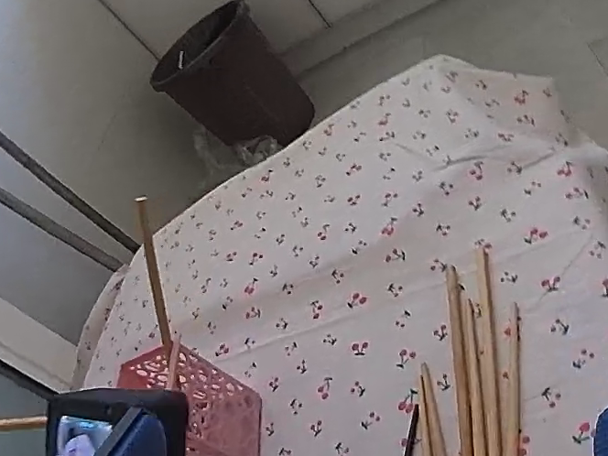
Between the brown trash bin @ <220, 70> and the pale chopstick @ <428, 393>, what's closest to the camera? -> the pale chopstick
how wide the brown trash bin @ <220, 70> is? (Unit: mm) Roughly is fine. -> 212 mm
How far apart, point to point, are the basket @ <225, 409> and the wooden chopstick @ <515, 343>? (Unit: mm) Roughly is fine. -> 220 mm
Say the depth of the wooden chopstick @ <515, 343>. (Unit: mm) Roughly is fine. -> 355 mm
